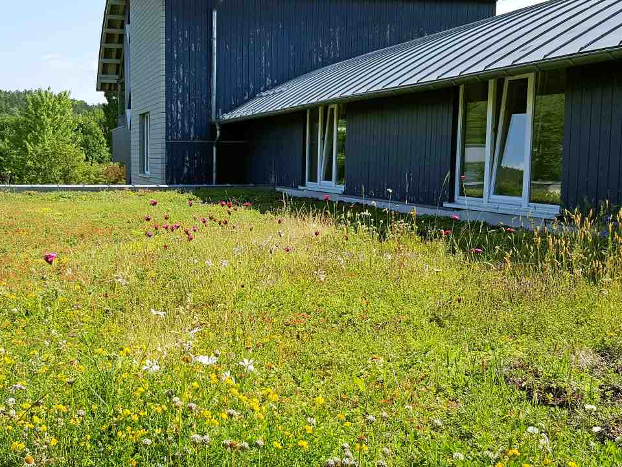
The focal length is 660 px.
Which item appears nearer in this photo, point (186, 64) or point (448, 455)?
point (448, 455)

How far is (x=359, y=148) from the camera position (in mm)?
12232

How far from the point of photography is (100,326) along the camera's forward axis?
12.8 feet

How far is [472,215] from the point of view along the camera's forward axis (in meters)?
9.25

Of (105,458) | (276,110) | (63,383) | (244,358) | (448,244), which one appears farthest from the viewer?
(276,110)

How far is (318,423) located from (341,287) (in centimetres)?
223

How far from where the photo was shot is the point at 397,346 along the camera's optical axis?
12.2ft

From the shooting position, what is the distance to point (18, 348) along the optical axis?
3419 mm

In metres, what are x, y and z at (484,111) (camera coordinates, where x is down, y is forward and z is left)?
(-1.64, 9.26, -2.31)

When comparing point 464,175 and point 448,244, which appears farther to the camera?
point 464,175

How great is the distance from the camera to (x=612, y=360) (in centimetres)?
364

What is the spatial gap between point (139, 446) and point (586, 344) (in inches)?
102

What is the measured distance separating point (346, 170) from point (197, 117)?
21.1ft

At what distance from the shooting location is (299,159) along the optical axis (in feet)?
48.7

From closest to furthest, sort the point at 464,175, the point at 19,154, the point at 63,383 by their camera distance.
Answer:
the point at 63,383
the point at 464,175
the point at 19,154

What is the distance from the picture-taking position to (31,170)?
25294 millimetres

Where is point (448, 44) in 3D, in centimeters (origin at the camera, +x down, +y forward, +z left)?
(-320, 1158, -230)

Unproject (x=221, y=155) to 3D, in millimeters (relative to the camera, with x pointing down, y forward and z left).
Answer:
(-2142, 18178, 2485)

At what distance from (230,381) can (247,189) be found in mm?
12821

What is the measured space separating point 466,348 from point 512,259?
2284mm

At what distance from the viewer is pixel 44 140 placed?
120ft

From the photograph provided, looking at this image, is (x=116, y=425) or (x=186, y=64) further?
(x=186, y=64)

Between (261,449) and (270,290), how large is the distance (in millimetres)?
2393
